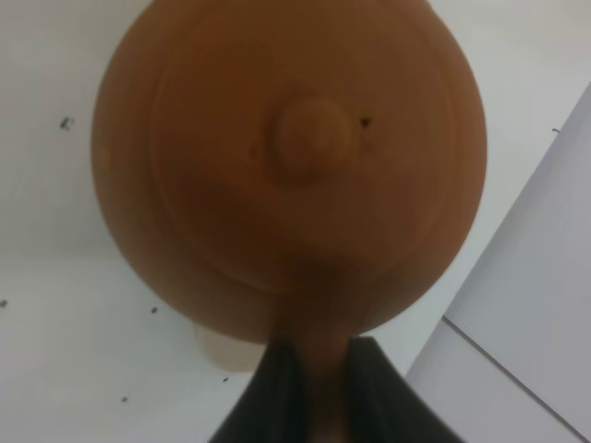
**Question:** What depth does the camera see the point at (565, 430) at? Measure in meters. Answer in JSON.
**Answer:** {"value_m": 0.413}

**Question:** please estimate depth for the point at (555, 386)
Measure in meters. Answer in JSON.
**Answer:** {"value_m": 0.422}

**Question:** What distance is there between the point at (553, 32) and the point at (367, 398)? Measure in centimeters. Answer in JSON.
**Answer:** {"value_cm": 31.3}

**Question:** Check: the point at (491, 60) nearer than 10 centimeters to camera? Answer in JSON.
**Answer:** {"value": false}

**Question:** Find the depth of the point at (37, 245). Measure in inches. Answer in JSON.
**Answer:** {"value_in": 7.8}

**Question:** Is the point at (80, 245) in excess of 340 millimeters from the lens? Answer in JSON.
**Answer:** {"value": false}

